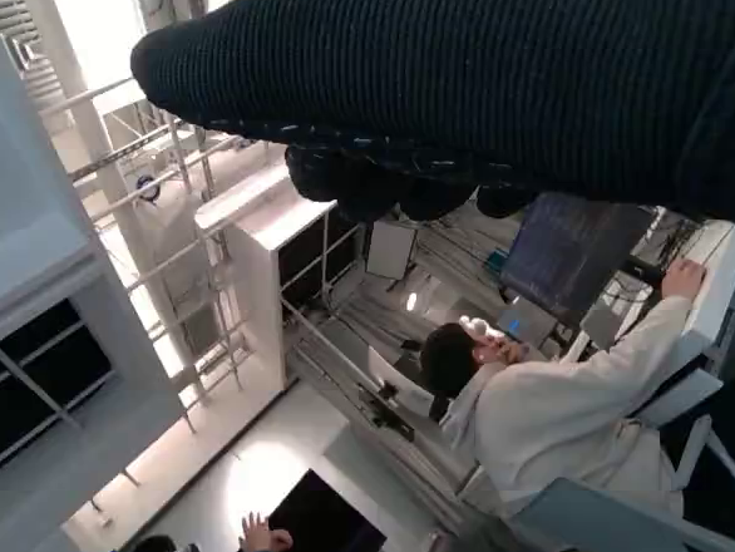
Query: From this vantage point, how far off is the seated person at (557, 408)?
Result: 1045 millimeters.
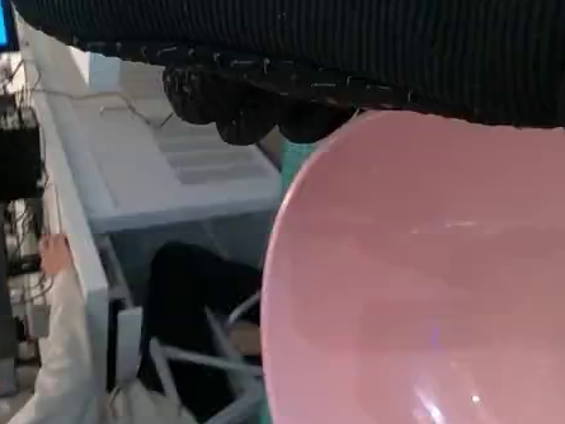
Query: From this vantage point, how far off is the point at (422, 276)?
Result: 167 millimeters.
